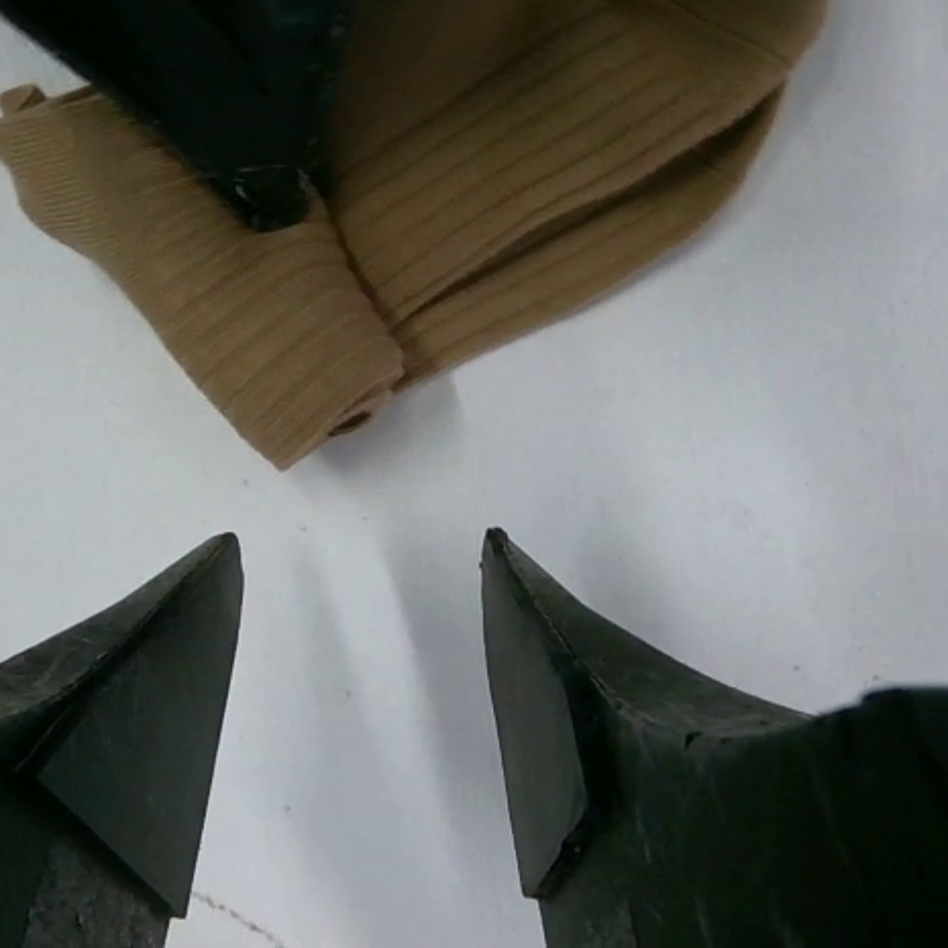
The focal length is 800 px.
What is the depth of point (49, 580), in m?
0.227
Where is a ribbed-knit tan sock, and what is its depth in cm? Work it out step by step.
Position in the image: (543, 127)
Endpoints: (122, 289), (801, 50)
Size in the image = sqrt((801 - 122)**2 + (289 - 50)**2) = 720 px
Physical size ~ 14.4 cm
Distance = focal length * physical size / size in the image = 800 * 14.4 / 720 = 16.0 cm
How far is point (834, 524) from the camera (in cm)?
18.0
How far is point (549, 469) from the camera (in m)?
0.191
